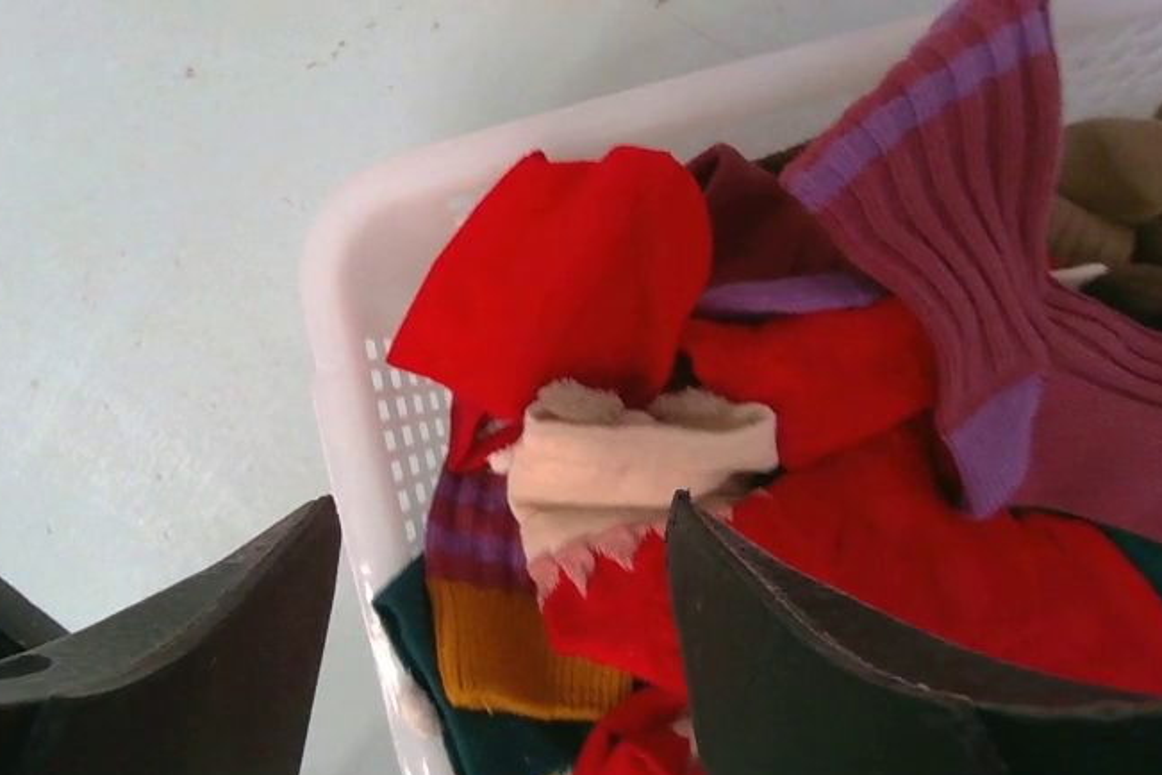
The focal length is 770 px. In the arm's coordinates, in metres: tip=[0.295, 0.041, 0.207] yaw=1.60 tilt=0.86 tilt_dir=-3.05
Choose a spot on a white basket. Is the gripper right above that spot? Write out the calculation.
White basket: at (1145, 49)
Going straight down, the gripper lands at: (520, 475)
Gap right in the image ≈ 0.198 m
Gap up in the image ≈ 0.136 m
Image right, in the arm's axes = (cos(yaw), sin(yaw)) = (cos(1.60), sin(1.60)) = (-0.029, 1.000)
Image up, in the arm's axes = (-sin(yaw), cos(yaw)) = (-1.000, -0.029)
Move = gap right * image right + gap up * image up = 0.198 * (-0.029, 1.000) + 0.136 * (-1.000, -0.029) = (-0.142, 0.194) m
Goal = tip + move = (0.295, 0.041) + (-0.142, 0.194) = (0.153, 0.235) m
Distance to move = sqrt((-0.142)^2 + 0.194^2) = 0.240 m
Lined up (within 0.02 m)? 0.240 >= 0.02, so no
